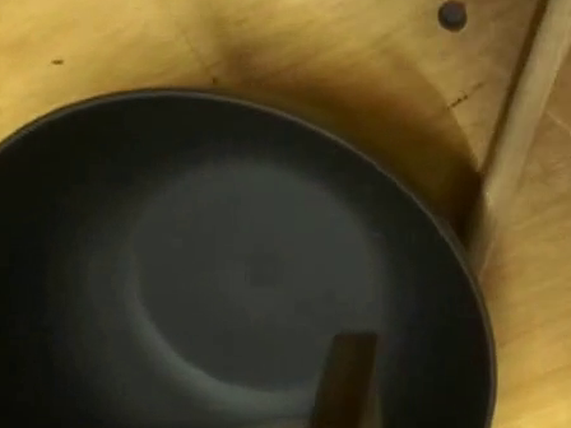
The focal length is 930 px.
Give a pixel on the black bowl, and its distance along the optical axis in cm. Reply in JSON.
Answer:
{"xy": [190, 246], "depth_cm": 34.6}

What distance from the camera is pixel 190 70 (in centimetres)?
32.4

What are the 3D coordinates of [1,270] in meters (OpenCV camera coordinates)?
(-0.088, 0.019, 0.319)

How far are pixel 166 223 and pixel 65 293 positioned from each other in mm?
42

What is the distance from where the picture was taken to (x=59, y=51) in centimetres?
33.2

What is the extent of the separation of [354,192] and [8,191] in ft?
0.348

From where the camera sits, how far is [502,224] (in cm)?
31.2

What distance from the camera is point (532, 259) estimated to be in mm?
321

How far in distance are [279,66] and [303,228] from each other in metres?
0.057

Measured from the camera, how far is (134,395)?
14.22 inches

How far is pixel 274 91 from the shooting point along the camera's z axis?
320mm

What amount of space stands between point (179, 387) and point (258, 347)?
0.035 metres

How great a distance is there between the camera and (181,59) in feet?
1.060

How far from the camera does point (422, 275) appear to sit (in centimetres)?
31.2

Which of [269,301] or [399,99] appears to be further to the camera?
[269,301]

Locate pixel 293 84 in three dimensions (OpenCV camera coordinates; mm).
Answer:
(4, -43, 317)

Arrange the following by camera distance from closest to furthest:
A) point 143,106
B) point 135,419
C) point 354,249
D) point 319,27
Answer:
point 143,106, point 319,27, point 354,249, point 135,419

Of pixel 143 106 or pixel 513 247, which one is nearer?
pixel 143 106
